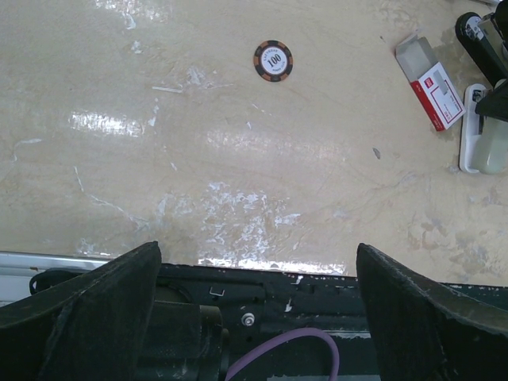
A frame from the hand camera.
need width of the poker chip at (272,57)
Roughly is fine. 4 centimetres
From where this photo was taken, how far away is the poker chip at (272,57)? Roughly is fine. 33 centimetres
